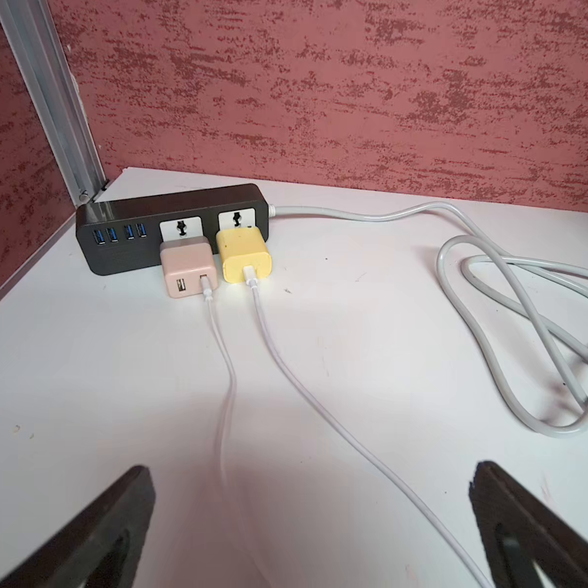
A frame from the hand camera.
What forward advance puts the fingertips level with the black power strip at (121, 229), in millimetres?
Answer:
roughly 197 millimetres
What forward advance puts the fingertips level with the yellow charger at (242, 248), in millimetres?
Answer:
roughly 210 millimetres
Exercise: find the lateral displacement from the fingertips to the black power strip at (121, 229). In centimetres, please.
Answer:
15 centimetres left
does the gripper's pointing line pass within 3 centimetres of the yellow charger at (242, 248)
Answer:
no
